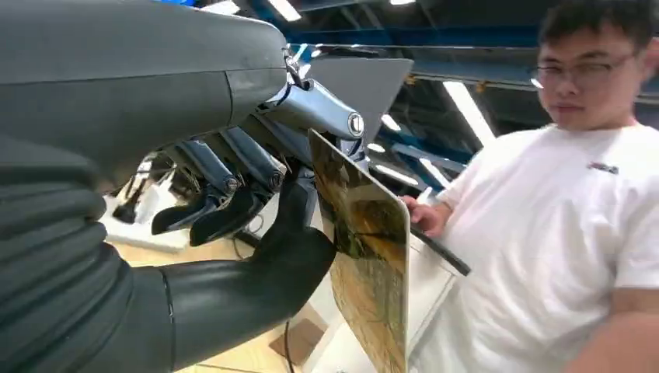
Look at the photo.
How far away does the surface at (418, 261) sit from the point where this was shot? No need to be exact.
20 in.
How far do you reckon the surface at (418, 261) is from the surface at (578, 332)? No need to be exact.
10 in.
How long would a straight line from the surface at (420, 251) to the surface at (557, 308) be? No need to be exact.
9 in.
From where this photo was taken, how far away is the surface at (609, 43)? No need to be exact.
19 in.
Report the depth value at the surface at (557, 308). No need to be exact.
20 in.
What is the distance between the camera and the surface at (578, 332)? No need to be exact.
19 in.
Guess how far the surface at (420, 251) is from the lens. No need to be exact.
20 in.
